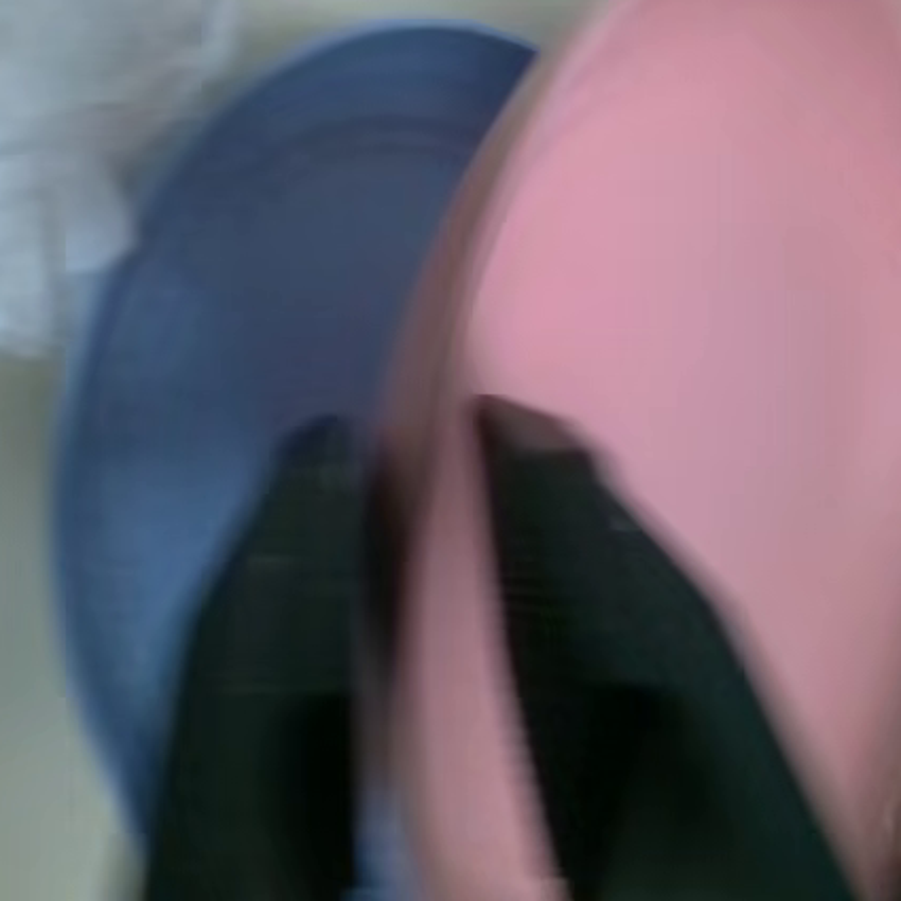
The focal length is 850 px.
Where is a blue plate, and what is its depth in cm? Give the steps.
Pixel: (249, 319)
Opposite edges: (77, 688), (393, 26)
Span in pixels = sqrt((393 - 77)^2 + (688 - 26)^2) = 734 px
Real span ≈ 13.5 cm
Distance from the camera = focal length * real span / span in pixels = 850 * 13.5 / 734 = 15.6 cm
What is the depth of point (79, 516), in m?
0.136
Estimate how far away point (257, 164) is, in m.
0.150
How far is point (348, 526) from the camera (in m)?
0.073
